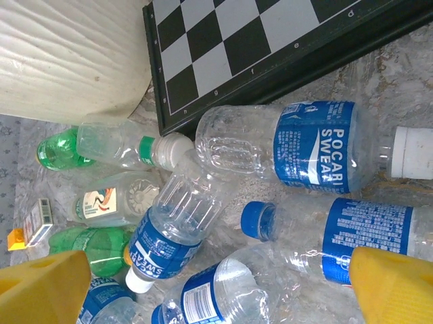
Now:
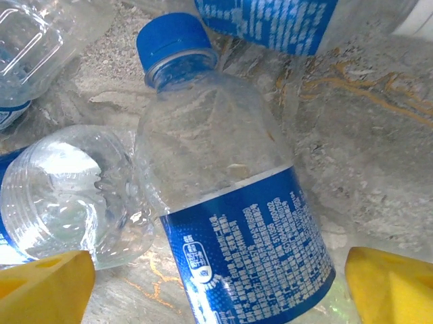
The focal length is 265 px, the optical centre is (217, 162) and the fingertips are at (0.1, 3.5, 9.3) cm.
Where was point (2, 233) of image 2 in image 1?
[217, 315]
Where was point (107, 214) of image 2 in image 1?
[272, 296]
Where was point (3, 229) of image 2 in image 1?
[218, 312]
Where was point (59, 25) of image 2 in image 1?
[218, 198]
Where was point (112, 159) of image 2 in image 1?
[264, 264]
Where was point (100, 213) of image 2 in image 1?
[269, 295]
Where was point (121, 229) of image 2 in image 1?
[279, 305]
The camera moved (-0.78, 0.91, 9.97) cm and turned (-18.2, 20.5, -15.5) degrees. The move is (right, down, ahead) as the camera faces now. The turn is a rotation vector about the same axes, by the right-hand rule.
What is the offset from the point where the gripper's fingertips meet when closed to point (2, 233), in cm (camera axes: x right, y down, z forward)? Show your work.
Match in image 1: (217, 315)
Lens distortion: small
Without the rotation = (217, 315) rotated by (18.2, -20.5, 15.5) degrees = (95, 208)
Parallax in x = 95 - 2 = 93 px
Pixels from centre = 95 - 217 = -122 px
Depth = (focal length * move right - pixels from centre * move ahead) / parallax = (265 * (-0.78) - (-122) * 9.97) / 93 = (-206.7 - (-1216.34)) / 93 = 1009.64 / 93 = 10.9 cm
Right of the camera ≈ -9.0 cm
Down from the camera ≈ 3.0 cm
From the fingertips = (right, down, depth) - fingertips = (-9.0, 3.0, 10.9) - (0.1, 3.5, 9.3) = (-9.1, -0.5, 1.6) cm
Between the fingers? no
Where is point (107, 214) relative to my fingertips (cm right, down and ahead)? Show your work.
Match in image 1: (272, 296)
Lens distortion: small
Without the rotation = (272, 296) rotated by (18.2, -20.5, 15.5) degrees = (152, 200)
Parallax in x = 152 - 107 = 45 px
Pixels from centre = 152 - 217 = -65 px
Depth = (focal length * move right - pixels from centre * move ahead) / parallax = (265 * (-0.78) - (-65) * 9.97) / 45 = (-206.7 - (-648.05)) / 45 = 441.35 / 45 = 9.8 cm
Right of the camera = (x - centre x) * depth / focal length = (107 - 217) * 9.8 / 265 = -4.1 cm
Down from the camera = (y - centre y) * depth / focal length = (214 - 162) * 9.8 / 265 = 1.9 cm
From the fingertips = (right, down, depth) - fingertips = (-4.1, 1.9, 9.8) - (0.1, 3.5, 9.3) = (-4.2, -1.6, 0.5) cm
Between the fingers? maybe
